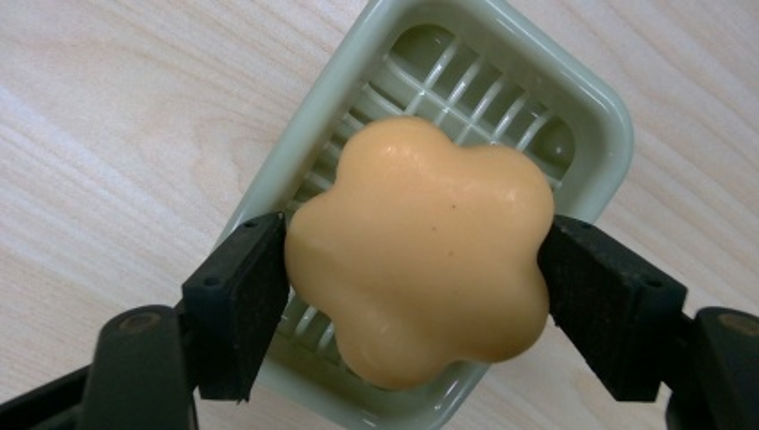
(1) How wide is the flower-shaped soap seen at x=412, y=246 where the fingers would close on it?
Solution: 5.1 cm
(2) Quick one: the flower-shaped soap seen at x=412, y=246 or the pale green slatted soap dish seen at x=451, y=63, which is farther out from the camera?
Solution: the pale green slatted soap dish
